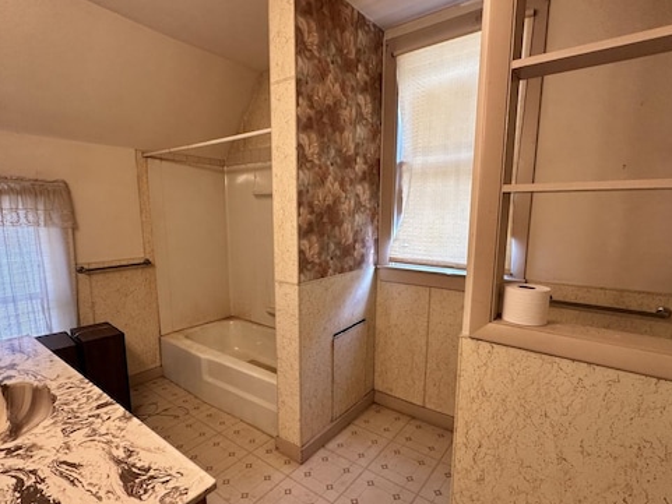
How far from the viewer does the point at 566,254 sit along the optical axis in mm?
1760

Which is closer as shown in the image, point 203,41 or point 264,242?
point 203,41

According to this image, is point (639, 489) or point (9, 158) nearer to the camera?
point (639, 489)

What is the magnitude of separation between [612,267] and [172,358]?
9.91 ft

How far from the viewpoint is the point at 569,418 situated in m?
0.92

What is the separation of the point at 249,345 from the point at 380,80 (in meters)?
2.44

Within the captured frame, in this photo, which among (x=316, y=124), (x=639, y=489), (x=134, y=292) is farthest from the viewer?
(x=134, y=292)

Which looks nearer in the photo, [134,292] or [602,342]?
[602,342]

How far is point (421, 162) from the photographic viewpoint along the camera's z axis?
2.21 m

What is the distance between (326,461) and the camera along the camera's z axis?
1.89 metres

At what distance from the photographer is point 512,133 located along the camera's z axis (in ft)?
3.37

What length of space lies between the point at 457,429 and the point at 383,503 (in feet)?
2.84

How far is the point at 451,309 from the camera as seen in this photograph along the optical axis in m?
2.12

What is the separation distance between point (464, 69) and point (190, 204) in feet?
7.73

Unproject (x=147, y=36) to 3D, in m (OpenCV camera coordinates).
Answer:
(-1.17, -1.33, 2.13)

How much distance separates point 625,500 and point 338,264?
1505 millimetres

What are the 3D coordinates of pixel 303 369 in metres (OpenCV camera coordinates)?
(-0.18, 0.66, 1.84)

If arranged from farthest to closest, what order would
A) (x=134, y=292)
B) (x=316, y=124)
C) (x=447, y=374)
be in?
(x=134, y=292) → (x=447, y=374) → (x=316, y=124)

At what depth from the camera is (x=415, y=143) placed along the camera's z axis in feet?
7.30

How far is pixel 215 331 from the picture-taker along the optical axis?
311 centimetres

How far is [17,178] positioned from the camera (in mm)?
2096

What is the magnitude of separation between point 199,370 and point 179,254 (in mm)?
1060

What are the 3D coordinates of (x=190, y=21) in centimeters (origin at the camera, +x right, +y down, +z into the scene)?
(-87, -137, 206)
